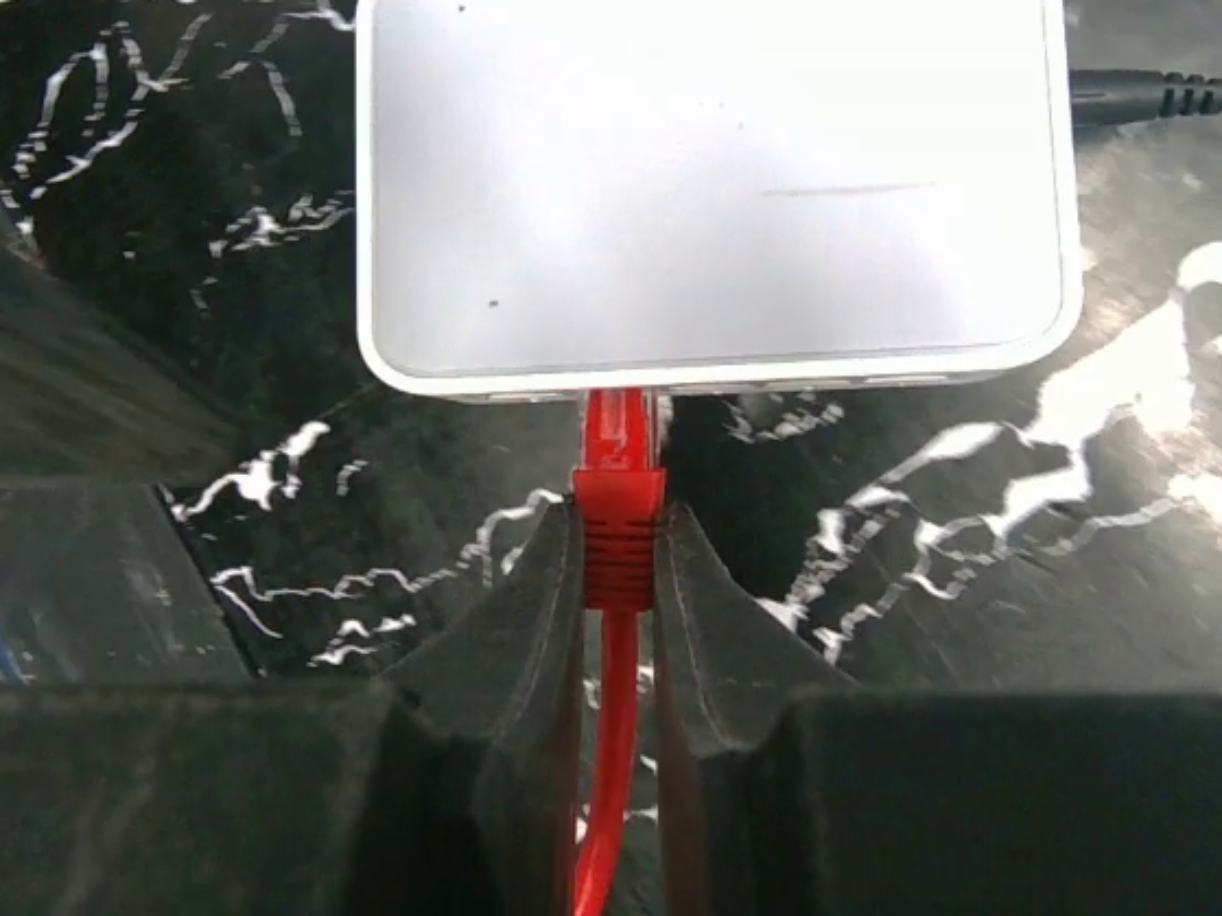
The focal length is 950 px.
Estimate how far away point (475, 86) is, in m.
0.132
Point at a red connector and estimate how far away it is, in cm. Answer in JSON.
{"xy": [617, 490], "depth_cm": 13.8}
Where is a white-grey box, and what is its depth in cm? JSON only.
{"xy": [711, 149], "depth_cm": 12.5}
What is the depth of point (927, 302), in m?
0.118
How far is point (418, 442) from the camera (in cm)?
19.3
